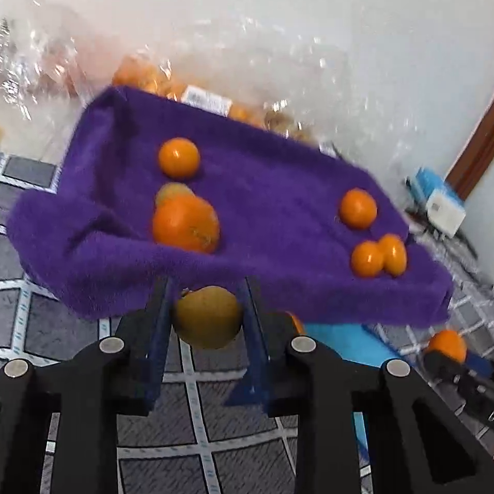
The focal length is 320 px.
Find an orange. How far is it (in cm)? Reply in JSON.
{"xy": [178, 154], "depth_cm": 24.6}
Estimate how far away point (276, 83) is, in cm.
41.6
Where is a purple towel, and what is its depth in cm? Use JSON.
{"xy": [275, 191], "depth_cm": 30.8}
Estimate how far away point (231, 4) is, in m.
0.39
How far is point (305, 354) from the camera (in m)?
0.07
